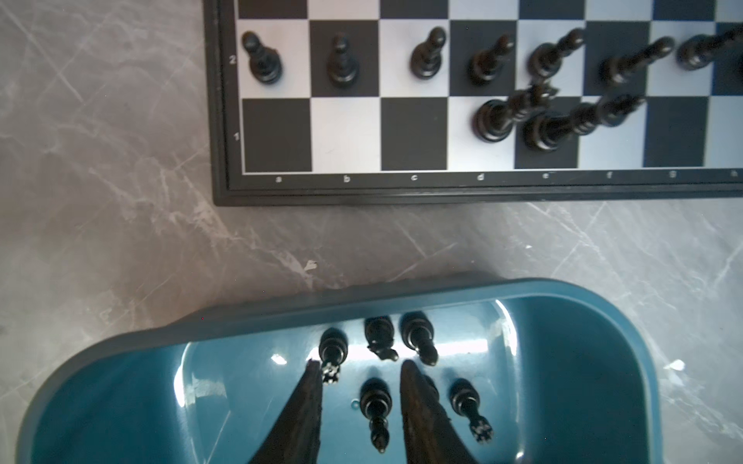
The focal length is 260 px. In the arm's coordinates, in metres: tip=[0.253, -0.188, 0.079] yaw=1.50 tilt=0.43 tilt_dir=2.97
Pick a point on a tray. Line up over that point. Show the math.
Tray: pixel (563, 287)
Where the gripper would land: (354, 310)
Offset right in the image ~ 0.076 m
Offset up in the image ~ 0.029 m
Image right, in the arm's axes = (cos(yaw), sin(yaw)) = (cos(1.50), sin(1.50)) = (0.071, 0.997)
Image up, in the arm's axes = (-sin(yaw), cos(yaw)) = (-0.997, 0.071)
Move = offset right * image right + offset up * image up = 0.076 * (0.071, 0.997) + 0.029 * (-0.997, 0.071) = (-0.024, 0.078) m
New position = tip + move = (0.253, -0.188) + (-0.024, 0.078) = (0.229, -0.110) m
Distance to move = sqrt((-0.024)**2 + 0.078**2) = 0.082 m
Lined up before the move (within 0.02 m)? 0.082 >= 0.02, so no
